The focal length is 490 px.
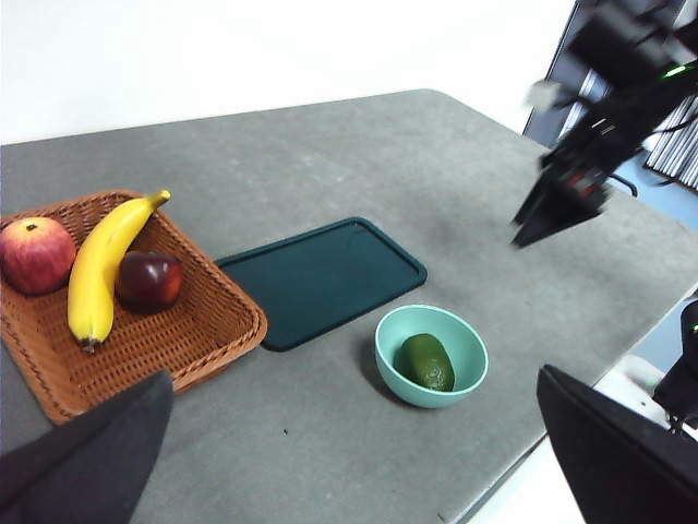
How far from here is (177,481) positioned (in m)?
0.415

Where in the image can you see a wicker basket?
(208, 329)

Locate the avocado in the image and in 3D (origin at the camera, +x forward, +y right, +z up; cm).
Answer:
(425, 364), at (51.0, 7.1, -10.5)

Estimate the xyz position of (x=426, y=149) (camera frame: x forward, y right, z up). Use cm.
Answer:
(103.1, 14.6, 23.6)

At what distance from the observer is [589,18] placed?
1.489 ft

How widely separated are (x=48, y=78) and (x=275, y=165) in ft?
1.150

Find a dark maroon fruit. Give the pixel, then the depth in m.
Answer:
(148,280), 0.500 m

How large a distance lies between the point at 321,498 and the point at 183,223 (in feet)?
1.366

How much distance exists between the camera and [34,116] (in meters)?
0.744

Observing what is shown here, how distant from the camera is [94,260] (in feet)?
1.694

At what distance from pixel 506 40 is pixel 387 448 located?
1.335 meters

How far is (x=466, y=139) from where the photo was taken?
110.7 centimetres

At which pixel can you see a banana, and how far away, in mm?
[104,263], 520 mm

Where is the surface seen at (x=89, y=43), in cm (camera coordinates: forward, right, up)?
(73.5, -39.5, 32.4)

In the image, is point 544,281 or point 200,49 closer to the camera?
point 544,281

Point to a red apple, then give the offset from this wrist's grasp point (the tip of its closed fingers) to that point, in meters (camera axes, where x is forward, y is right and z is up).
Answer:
[35, 254], offset (0.365, -0.316, 0.037)

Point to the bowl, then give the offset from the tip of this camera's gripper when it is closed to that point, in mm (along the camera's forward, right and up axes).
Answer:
(466,340), offset (428, 121, -57)

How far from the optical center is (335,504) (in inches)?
16.79

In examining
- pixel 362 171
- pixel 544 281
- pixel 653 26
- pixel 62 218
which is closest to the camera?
pixel 653 26

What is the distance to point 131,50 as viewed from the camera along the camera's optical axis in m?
0.782

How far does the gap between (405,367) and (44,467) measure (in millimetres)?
470

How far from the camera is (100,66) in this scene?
0.766 m

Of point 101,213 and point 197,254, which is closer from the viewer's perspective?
point 197,254
